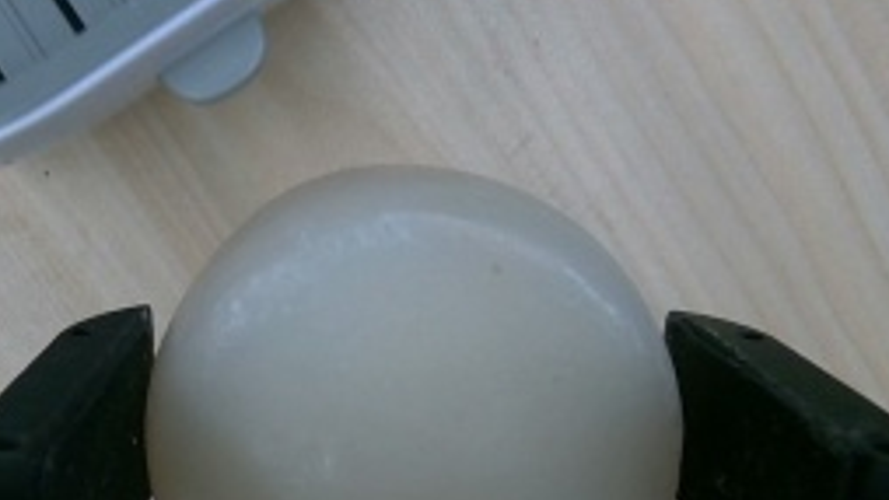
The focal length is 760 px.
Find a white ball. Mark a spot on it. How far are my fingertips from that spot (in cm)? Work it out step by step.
Where the fingertips would meet: at (401, 355), depth ≈ 11.2 cm
White ball: at (418, 421), depth ≈ 7.6 cm
Forward = object depth - fingertip depth = 7.6 - 11.2 = -3.6 cm
Right of the fingertips ≈ -0.1 cm
Down from the fingertips ≈ 0.4 cm
Total distance = sqrt(forward^2 + right^2 + down^2) = sqrt((-3.6)^2 + (-0.1)^2 + 0.4^2) = 3.6 cm
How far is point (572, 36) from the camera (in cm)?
18.2
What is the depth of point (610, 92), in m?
0.185
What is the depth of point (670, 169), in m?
0.190
